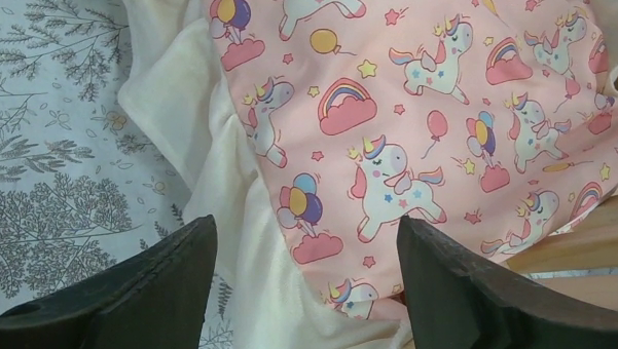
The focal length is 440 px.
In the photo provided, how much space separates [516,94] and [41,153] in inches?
14.03

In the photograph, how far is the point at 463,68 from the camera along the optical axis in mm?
278

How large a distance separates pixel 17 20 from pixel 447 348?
1.383 feet

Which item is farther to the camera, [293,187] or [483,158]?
[483,158]

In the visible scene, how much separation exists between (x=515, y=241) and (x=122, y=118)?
31.5cm

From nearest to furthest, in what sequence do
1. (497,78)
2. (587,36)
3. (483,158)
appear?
(483,158), (497,78), (587,36)

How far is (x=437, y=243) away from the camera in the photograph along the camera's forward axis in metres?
0.114

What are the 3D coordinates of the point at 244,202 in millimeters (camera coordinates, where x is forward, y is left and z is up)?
(268, 39, -17)

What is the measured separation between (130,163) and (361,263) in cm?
22.8

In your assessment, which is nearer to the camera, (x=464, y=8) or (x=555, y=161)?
(x=464, y=8)

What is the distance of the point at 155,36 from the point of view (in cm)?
30.3

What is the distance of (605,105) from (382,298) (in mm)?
224

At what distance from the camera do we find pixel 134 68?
0.318 m

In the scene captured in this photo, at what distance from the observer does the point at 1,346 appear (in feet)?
0.158

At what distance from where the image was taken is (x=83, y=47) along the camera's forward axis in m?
0.381

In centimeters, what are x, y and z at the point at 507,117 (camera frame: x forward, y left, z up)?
(28.5, -13.0, 3.7)

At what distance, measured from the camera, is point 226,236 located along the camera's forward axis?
0.896ft

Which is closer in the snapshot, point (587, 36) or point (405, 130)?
point (405, 130)

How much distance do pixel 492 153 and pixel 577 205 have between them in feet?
0.216

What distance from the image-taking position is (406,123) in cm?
24.8

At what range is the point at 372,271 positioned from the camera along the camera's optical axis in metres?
0.233

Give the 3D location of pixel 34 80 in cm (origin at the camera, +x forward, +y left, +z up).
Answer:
(36.1, 22.4, 7.7)

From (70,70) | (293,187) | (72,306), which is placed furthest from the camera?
(70,70)
